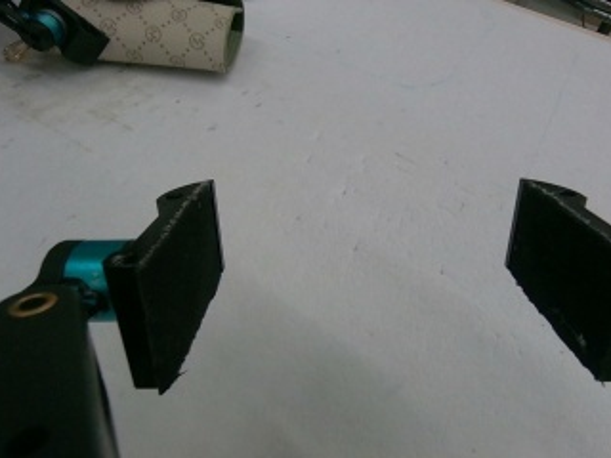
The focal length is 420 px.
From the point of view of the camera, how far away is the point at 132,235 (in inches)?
6.71

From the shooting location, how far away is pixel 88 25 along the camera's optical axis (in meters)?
0.233

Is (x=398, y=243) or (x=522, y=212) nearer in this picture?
(x=522, y=212)

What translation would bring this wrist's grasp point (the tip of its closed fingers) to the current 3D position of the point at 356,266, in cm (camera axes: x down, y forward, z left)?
(0.9, 5.5, -0.5)

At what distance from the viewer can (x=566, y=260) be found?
0.086m

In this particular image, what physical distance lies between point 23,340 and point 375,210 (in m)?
0.147

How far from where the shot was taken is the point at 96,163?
197mm

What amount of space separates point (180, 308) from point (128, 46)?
0.679 ft

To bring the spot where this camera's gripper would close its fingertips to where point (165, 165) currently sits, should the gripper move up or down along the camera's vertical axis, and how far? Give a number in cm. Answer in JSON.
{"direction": "up", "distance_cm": 3.6}

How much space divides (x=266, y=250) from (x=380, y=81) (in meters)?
0.152

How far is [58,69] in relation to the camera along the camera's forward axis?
0.245 metres

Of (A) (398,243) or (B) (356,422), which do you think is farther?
(A) (398,243)

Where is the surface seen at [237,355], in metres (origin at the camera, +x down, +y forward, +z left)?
(0.042, 0.140, 0.022)

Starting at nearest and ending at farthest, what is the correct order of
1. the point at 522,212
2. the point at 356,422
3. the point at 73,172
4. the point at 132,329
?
the point at 132,329, the point at 522,212, the point at 356,422, the point at 73,172

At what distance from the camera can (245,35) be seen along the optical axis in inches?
11.35

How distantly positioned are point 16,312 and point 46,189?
0.136m

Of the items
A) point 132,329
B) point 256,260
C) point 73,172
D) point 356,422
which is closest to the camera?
point 132,329

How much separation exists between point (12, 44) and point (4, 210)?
0.137 m

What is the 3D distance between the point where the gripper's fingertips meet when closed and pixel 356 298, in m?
0.050

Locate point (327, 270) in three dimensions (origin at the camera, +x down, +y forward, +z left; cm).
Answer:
(1.6, 16.5, -0.9)

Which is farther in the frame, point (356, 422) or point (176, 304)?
point (356, 422)

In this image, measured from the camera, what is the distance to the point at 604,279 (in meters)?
0.075

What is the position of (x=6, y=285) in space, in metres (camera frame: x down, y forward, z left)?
(0.020, 0.153, 0.105)

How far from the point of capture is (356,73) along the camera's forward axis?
26.5 cm

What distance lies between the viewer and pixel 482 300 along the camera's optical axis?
0.159 meters

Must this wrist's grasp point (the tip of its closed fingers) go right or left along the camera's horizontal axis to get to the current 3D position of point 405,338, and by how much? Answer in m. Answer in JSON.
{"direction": "right", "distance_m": 0.020}
